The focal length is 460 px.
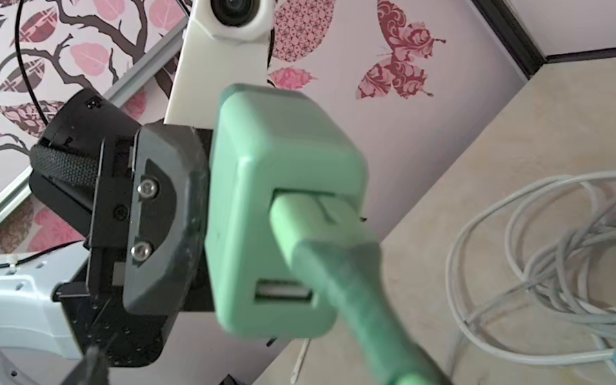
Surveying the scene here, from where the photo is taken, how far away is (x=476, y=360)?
513mm

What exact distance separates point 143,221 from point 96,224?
3.2 centimetres

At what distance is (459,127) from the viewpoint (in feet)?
2.831

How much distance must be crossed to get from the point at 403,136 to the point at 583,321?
1.468 ft

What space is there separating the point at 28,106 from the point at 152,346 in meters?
0.517

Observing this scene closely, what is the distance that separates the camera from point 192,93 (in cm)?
20.5

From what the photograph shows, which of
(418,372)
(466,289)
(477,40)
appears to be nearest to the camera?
(418,372)

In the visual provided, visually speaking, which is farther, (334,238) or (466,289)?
(466,289)

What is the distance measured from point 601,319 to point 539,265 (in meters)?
0.097

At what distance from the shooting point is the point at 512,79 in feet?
2.886

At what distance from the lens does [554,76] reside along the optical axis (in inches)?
30.27

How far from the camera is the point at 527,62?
0.854 meters

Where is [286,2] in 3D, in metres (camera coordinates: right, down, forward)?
(-0.038, -0.296, 0.730)

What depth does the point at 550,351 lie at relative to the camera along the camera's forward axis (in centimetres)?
47.0

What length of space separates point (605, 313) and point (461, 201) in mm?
288

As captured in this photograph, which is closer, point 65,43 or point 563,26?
point 65,43

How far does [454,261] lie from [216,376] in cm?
42.7

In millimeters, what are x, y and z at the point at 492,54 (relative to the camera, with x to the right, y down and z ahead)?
(327, -240, 860)

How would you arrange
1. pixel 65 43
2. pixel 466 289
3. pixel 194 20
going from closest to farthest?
pixel 194 20 → pixel 466 289 → pixel 65 43

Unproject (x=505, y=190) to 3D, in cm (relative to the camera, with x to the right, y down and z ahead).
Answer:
(25.4, -1.0, 65.7)

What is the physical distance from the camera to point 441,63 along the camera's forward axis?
32.81 inches

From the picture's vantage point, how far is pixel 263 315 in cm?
9.3

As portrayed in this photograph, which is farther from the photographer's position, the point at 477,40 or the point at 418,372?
the point at 477,40
